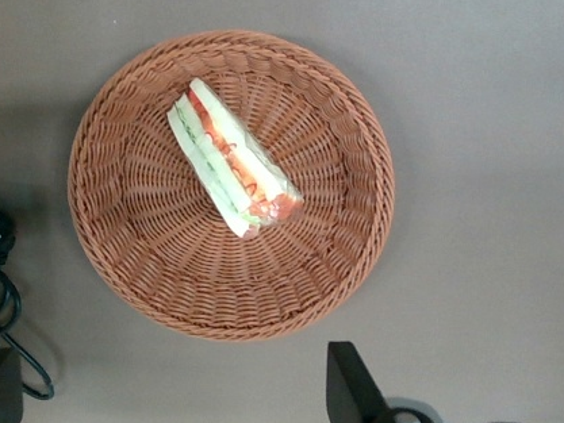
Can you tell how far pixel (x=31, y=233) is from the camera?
About 53.7 centimeters from the camera.
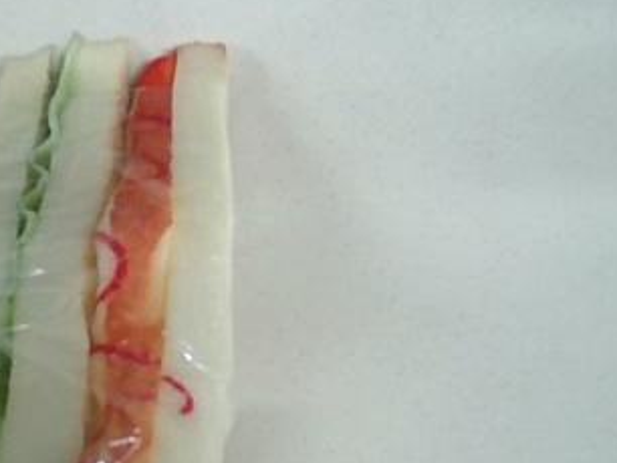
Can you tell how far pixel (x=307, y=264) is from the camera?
About 19.5 centimeters from the camera.
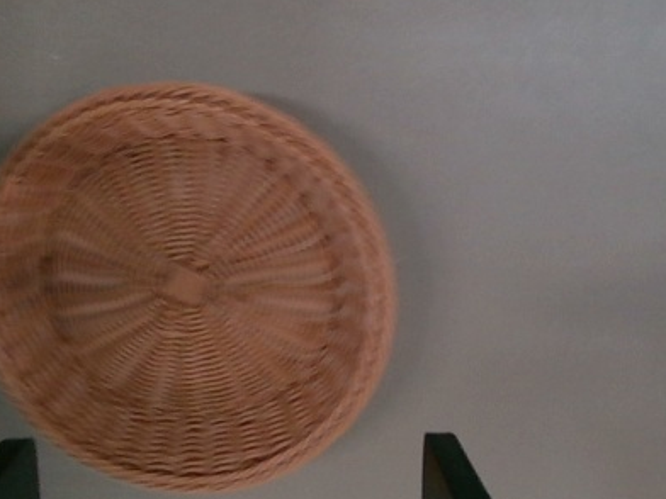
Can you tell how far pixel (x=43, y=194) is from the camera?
About 45.4 centimeters from the camera.
